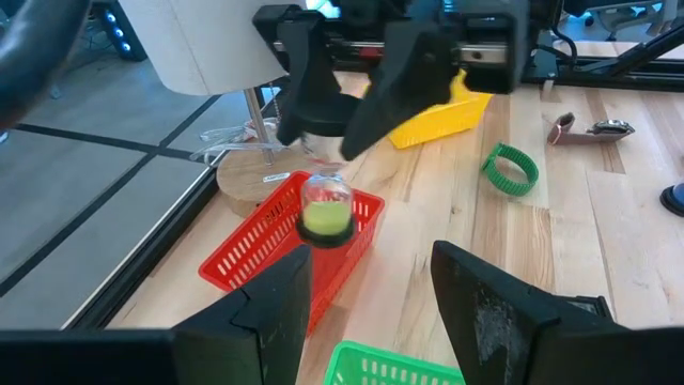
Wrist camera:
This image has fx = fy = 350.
How far apart are the fingertips and the green basket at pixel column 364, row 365 (cm)? Digits only.
16.8
